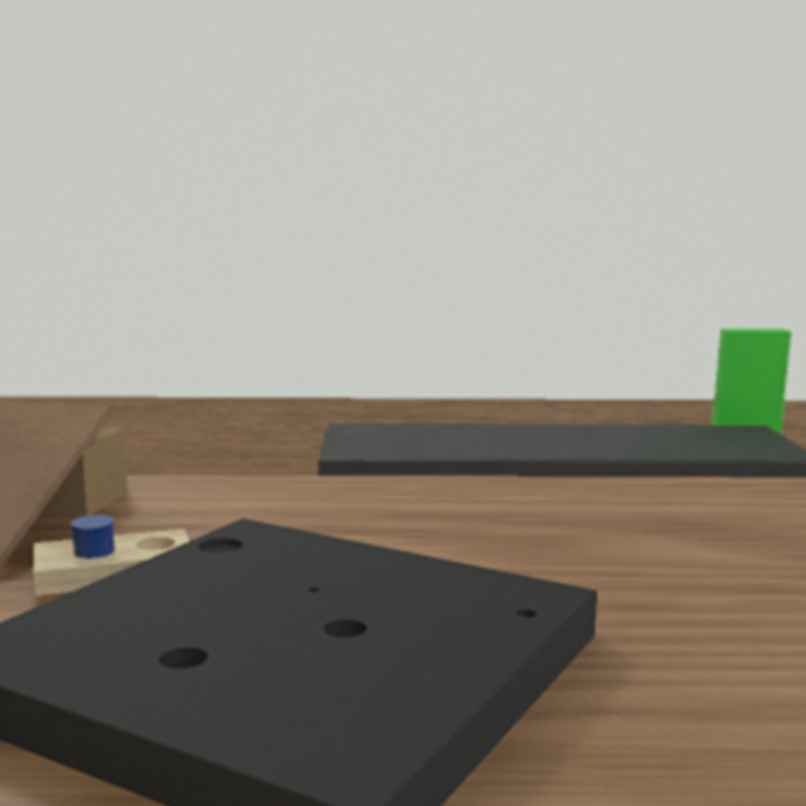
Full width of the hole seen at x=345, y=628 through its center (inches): 0.6 inches
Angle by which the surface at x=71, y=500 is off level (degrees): 90°
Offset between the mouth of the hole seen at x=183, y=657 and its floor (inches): 0.2 inches
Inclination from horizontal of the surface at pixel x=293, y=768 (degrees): 0°
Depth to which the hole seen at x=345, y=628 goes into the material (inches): 0.2 inches
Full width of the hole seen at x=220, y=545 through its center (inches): 0.7 inches
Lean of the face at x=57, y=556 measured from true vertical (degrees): 90°
